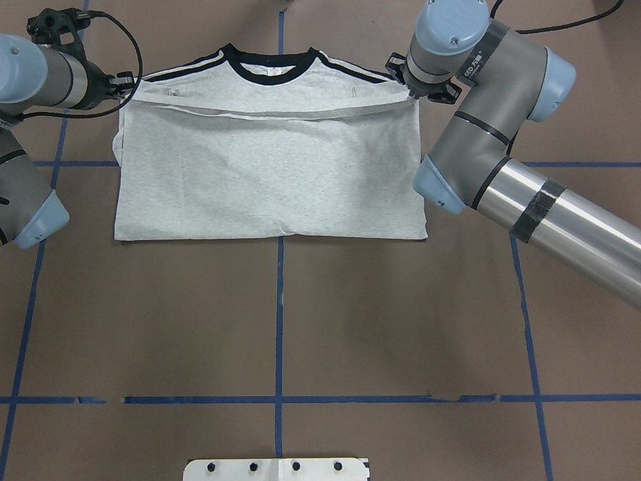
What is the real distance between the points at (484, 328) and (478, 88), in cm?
39.4
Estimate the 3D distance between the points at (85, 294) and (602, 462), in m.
0.834
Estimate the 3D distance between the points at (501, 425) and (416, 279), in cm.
24.8
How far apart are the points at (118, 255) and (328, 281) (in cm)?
35.3
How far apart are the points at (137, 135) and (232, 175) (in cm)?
18.4
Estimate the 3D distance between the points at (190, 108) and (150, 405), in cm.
50.8
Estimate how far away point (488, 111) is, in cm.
58.7
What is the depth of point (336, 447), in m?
0.736
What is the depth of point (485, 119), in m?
0.588
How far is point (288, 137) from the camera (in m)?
0.913
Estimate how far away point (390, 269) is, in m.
0.830
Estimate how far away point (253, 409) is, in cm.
75.3
